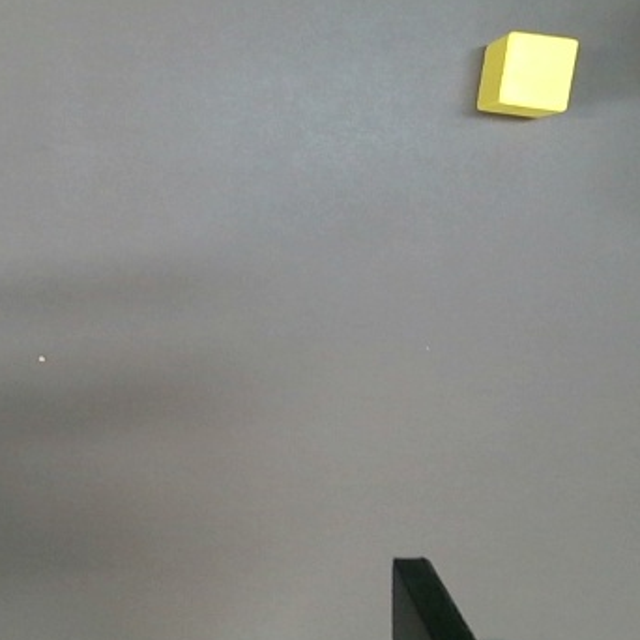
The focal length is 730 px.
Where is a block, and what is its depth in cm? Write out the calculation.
Position in the image: (528, 75)
Opposite edges: (481, 69), (572, 81)
Span in the image = sqrt((572 - 481)^2 + (81 - 69)^2) = 92 px
Physical span: about 6.4 cm
Distance from the camera = focal length * physical span / span in the image = 730 * 6.4 / 92 = 50.8 cm
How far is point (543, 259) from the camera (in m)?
0.57
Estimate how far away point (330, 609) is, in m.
0.63
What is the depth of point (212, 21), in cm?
54.6
